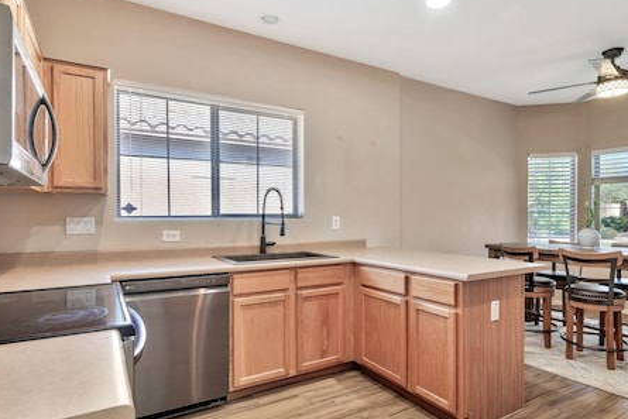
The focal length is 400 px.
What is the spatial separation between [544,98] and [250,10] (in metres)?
4.03

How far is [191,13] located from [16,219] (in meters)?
1.88

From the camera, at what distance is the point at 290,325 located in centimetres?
274

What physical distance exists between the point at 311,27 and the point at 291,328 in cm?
235

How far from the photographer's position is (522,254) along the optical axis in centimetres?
376

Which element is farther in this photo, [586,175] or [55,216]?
[586,175]

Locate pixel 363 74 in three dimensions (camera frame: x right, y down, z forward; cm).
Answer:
(50, -135, 399)

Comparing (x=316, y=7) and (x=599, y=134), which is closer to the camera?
(x=316, y=7)

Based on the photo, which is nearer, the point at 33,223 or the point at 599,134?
the point at 33,223

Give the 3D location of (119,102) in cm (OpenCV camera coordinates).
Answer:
(-139, -76, 289)

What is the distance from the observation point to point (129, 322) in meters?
1.27

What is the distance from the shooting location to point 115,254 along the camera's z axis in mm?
2776

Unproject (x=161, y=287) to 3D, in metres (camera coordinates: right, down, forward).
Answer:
(-0.89, 0.46, 2.32)

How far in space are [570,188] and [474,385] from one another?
165 inches

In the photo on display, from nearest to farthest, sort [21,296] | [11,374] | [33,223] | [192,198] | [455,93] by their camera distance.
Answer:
[11,374]
[21,296]
[33,223]
[192,198]
[455,93]

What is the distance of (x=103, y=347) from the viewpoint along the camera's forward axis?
3.26ft

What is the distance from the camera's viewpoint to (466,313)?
84.9 inches

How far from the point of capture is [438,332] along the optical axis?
2.29 metres

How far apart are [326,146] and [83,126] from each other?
1978 mm

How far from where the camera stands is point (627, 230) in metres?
4.83

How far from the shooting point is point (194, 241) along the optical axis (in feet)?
10.1

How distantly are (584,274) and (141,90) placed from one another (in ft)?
17.6

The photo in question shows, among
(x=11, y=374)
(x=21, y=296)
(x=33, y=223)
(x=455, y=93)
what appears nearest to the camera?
(x=11, y=374)
